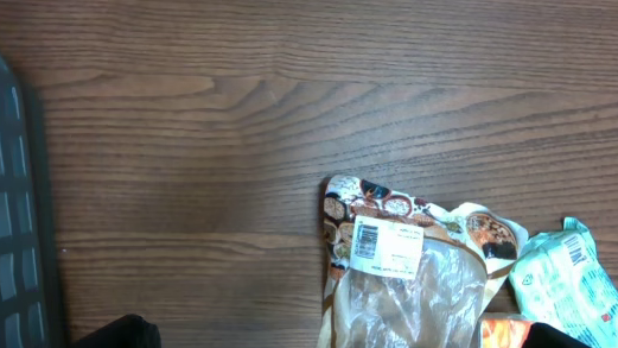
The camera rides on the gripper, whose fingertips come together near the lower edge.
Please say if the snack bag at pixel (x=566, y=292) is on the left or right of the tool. right
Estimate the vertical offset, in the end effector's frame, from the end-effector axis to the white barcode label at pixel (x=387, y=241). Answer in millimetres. down: 71 millimetres
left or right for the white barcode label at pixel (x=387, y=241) right
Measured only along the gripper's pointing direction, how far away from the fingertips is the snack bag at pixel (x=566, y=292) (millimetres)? 179 millimetres
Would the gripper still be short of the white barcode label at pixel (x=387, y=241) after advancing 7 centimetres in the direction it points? yes
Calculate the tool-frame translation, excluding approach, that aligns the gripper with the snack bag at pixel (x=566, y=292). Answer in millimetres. right: 188 millimetres and down: 132 millimetres
